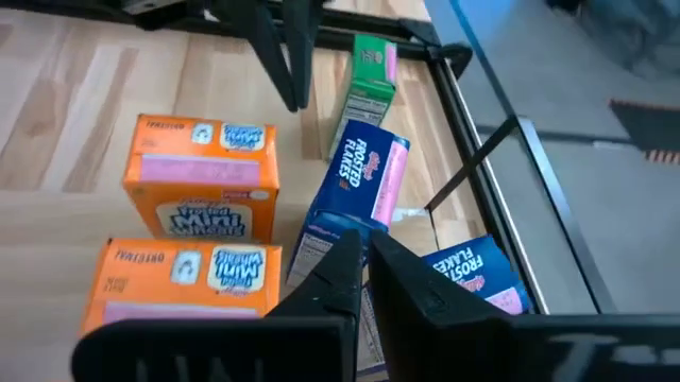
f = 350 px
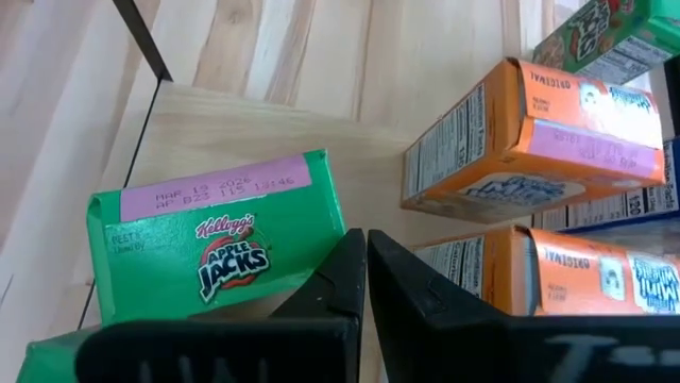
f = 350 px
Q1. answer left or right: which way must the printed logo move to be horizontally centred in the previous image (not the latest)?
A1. Right

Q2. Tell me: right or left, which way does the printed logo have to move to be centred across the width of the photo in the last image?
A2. Left

